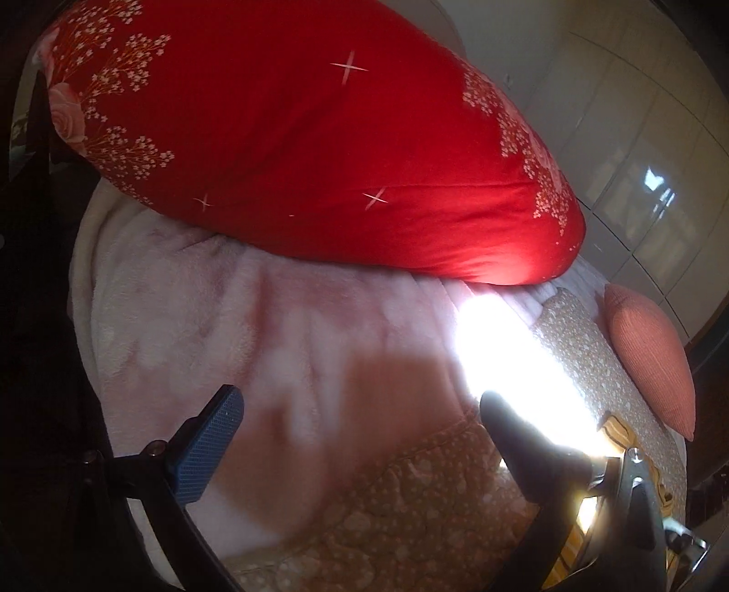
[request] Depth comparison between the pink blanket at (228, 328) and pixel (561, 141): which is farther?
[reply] The more distant is pixel (561, 141).
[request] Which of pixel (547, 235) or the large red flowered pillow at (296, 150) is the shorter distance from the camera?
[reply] I'd say the large red flowered pillow at (296, 150).
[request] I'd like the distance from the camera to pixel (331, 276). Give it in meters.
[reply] 0.270 meters or so.
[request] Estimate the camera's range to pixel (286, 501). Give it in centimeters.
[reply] Somewhere near 11.4 centimeters.
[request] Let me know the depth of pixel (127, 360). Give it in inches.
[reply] It's roughly 4.9 inches from the lens.
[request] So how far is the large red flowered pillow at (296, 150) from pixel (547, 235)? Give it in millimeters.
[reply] My estimate is 282 millimeters.
